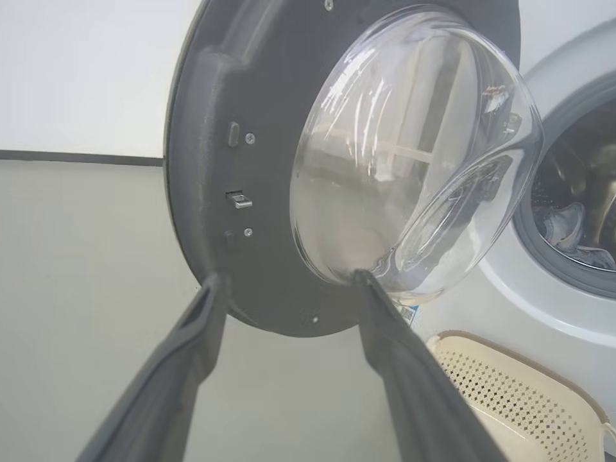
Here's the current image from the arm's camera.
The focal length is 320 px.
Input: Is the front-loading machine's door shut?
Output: No, the door is swung open.
Input: What distance separates the cream basket near (518,391) from the camera in centimetres?
Output: Roughly 55.6 centimetres.
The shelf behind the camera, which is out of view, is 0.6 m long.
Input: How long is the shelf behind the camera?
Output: 0.6 m
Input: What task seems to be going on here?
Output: The gripper seems to be doing laundry, perhaps loading or unloading a washing machine.
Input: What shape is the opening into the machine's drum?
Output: Round
